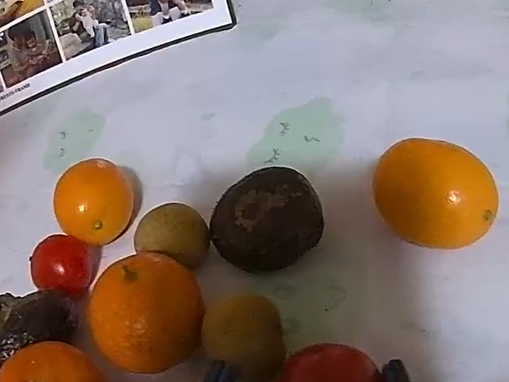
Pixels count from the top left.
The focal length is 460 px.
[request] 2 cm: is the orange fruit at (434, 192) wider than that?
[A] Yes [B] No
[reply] A
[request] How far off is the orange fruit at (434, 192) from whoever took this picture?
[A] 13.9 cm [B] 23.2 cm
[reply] A
